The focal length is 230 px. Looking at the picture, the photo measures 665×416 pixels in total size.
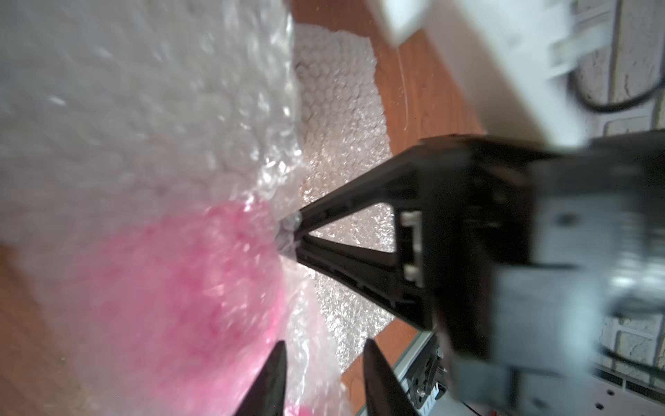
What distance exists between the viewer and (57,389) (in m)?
0.118

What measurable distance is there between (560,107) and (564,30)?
19 mm

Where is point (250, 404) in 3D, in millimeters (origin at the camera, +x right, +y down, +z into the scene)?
(-21, 49, 63)

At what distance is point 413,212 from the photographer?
9.7 cm

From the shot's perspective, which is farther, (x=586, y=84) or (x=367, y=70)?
(x=367, y=70)

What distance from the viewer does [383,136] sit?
247mm

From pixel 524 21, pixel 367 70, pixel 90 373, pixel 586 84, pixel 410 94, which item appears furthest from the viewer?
pixel 410 94

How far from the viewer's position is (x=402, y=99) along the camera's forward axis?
262mm

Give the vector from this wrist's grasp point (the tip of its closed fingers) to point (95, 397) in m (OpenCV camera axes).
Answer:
(-0.128, 0.044, 0.032)

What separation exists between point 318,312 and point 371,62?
229 mm

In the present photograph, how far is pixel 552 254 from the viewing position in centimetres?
6.2

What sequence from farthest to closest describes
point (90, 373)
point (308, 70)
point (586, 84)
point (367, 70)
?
point (367, 70) → point (308, 70) → point (90, 373) → point (586, 84)

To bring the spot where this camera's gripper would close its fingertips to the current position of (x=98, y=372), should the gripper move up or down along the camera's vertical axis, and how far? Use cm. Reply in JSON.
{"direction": "down", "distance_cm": 3.1}

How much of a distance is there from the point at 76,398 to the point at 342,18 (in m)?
0.297

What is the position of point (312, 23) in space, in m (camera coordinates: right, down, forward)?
(-0.012, -0.138, 0.181)

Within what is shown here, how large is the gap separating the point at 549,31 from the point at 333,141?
0.498 ft

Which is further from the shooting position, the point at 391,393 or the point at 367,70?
the point at 367,70

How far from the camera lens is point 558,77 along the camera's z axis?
69mm

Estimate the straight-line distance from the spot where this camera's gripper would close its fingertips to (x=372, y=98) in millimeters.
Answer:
211

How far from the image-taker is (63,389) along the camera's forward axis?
4.70 inches

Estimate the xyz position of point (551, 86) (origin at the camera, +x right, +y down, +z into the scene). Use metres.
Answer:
(0.066, -0.035, 0.069)

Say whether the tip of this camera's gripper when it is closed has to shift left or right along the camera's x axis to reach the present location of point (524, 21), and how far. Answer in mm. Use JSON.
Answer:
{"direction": "right", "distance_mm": 53}

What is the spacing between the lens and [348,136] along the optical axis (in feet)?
0.710

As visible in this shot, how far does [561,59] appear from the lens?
67 millimetres

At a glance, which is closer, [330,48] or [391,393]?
[391,393]

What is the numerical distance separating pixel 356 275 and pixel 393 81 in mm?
214
